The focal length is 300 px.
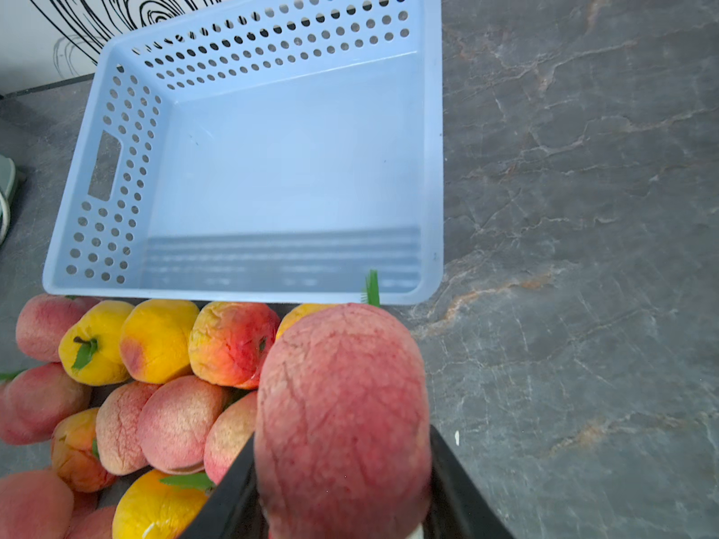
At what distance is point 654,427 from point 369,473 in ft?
0.78

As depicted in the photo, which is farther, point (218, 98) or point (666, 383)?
point (218, 98)

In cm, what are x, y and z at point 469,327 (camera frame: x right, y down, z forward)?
(8.5, 4.2, 24.2)

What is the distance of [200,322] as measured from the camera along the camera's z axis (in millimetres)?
227

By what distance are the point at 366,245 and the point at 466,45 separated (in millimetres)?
205

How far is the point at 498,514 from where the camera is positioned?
213 millimetres

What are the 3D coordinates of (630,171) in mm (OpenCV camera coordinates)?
(203, -69, 238)

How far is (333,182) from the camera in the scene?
11.54 inches

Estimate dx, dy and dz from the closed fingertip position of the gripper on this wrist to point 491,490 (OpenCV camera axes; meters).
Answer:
(0.096, 0.094, 0.121)

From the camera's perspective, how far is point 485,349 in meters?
0.24

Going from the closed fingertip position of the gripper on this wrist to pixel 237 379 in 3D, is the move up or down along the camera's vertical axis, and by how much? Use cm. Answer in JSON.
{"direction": "down", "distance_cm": 2.6}

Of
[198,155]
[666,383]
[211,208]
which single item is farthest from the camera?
[198,155]

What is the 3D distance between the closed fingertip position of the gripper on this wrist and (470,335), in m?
0.17

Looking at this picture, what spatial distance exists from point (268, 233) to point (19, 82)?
0.62 meters

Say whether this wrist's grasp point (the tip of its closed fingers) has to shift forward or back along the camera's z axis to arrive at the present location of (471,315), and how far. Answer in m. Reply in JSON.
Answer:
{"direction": "forward", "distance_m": 0.147}

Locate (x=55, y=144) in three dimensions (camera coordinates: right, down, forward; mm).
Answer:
(-460, -176, 428)

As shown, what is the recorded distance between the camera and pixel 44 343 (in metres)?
0.27

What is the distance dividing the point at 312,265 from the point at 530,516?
0.770ft

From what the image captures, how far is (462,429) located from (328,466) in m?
0.19

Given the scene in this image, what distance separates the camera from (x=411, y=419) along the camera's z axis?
0.07 m

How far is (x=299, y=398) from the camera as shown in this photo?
72mm

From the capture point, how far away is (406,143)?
28.3 centimetres

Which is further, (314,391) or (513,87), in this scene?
(513,87)

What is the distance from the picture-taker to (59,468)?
0.24 metres

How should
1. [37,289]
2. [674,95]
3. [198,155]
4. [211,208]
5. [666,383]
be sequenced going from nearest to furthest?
[666,383], [674,95], [211,208], [198,155], [37,289]

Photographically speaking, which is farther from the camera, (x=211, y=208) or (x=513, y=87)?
(x=211, y=208)

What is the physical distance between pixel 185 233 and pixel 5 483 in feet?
0.76
